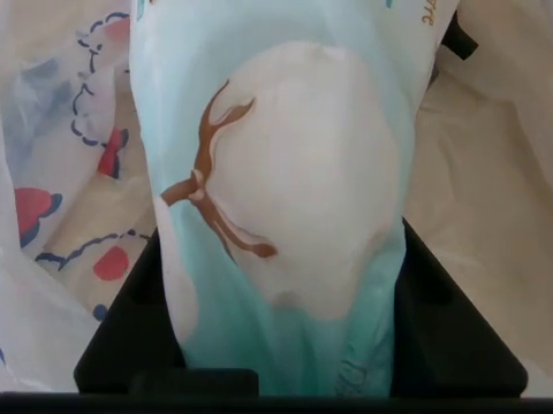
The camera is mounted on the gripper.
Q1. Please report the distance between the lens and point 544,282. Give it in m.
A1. About 0.179 m.

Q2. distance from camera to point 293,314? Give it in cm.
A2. About 7.0 cm.

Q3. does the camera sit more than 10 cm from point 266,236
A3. No.

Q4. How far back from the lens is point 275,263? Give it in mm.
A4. About 67 mm.

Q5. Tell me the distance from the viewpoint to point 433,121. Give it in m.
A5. About 0.219 m.

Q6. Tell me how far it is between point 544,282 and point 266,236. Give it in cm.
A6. About 16.9 cm.

